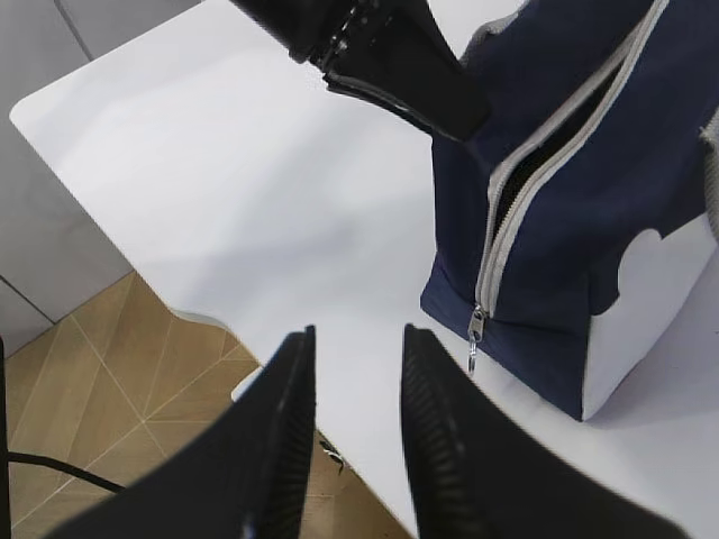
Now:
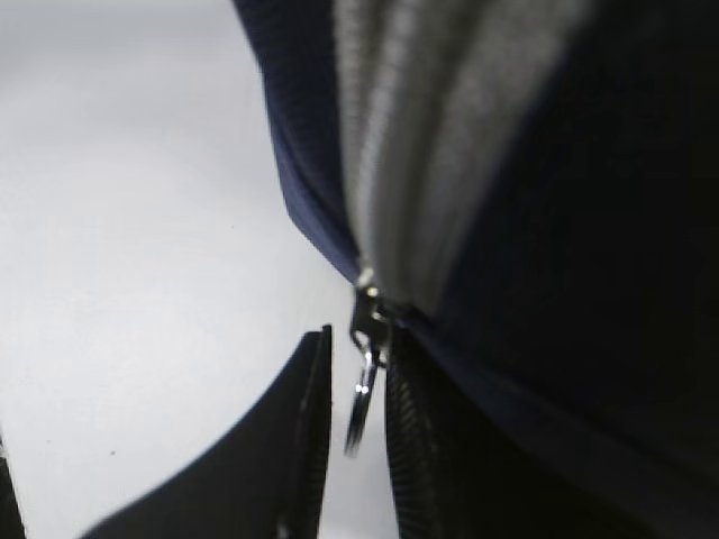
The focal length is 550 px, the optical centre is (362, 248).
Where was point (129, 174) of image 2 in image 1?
[326, 316]
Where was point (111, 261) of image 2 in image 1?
[335, 356]
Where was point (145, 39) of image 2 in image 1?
[305, 252]
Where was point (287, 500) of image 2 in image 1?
on the gripper
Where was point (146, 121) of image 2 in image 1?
[323, 290]
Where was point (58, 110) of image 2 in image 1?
[279, 296]
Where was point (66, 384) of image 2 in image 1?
[339, 412]
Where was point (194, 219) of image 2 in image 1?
[364, 328]
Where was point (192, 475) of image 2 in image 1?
on the gripper
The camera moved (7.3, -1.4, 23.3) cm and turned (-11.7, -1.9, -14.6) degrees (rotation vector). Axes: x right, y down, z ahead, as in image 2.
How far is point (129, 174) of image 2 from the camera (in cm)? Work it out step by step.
Same point in image 1: (326, 316)
Lens distortion: small
Corrected for the turn = (326, 316) rotated by (11.7, 1.9, 14.6) degrees = (343, 196)
Shift in x = 343 - 129 = 214 px
Pixels from centre = 343 - 362 = -19 px
Depth = (focal length * move right - pixels from centre * move ahead) / shift = (550 * 7.3 - (-19) * 23.3) / 214 = (4015 - (-442.7)) / 214 = 4457.7 / 214 = 20.8 cm
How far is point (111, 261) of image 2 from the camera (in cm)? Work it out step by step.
Same point in image 1: (335, 356)
Lens distortion: small
Corrected for the turn = (335, 356) rotated by (11.7, 1.9, 14.6) degrees = (342, 236)
Shift in x = 342 - 111 = 231 px
Pixels from centre = 342 - 362 = -20 px
Depth = (focal length * move right - pixels from centre * move ahead) / shift = (550 * 7.3 - (-20) * 23.3) / 231 = (4015 - (-466)) / 231 = 4481 / 231 = 19.4 cm
